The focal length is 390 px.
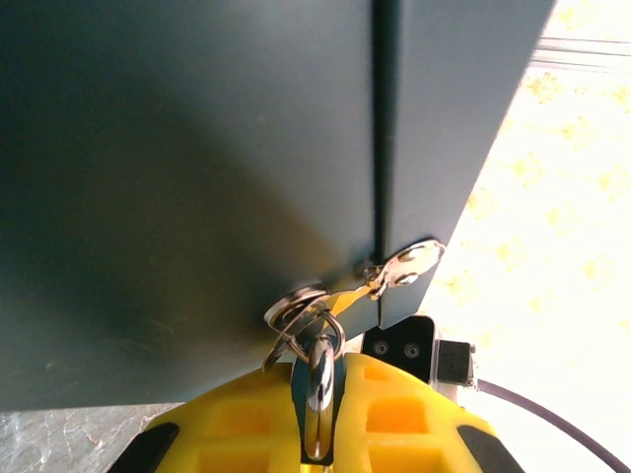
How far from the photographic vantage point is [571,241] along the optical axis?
1.955 feet

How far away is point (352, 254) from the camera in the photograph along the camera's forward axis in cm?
7.2

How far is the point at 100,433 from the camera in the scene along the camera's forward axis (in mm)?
201

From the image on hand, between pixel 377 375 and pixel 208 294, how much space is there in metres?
0.04

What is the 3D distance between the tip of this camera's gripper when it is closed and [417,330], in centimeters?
14.2

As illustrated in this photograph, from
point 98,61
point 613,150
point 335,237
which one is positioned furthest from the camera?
point 613,150

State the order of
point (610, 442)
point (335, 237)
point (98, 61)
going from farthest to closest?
point (610, 442) > point (335, 237) > point (98, 61)

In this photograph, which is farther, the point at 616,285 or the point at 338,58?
the point at 616,285

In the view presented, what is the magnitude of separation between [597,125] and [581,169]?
7.6cm

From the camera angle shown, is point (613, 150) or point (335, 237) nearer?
point (335, 237)

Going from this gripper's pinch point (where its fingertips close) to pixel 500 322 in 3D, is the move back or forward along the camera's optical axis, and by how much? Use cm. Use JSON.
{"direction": "forward", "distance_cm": 50.8}

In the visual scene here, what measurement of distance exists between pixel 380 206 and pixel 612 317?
67.9cm

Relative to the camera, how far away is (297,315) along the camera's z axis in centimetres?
7.4

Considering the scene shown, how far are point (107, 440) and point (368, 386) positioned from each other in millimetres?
197

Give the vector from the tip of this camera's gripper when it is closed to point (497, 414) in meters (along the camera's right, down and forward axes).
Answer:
(0.281, 0.233, 0.488)

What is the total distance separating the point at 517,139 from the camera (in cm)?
63.7

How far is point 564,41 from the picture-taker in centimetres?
61.3

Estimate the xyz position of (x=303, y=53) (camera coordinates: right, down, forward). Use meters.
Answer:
(-0.001, -0.017, 0.036)

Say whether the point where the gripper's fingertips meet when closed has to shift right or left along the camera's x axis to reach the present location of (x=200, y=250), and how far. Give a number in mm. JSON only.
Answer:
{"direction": "left", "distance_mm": 17}

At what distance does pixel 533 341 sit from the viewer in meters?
0.59

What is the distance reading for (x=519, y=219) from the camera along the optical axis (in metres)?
0.62

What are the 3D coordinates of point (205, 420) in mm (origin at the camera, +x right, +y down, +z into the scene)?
(-18, 31, 65)

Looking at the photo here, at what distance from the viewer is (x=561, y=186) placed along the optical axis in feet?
2.00

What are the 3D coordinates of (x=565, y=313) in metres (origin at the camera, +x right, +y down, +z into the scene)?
(0.387, 0.116, 0.584)

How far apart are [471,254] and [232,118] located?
2.127 feet

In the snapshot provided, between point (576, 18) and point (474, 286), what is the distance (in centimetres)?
42.9
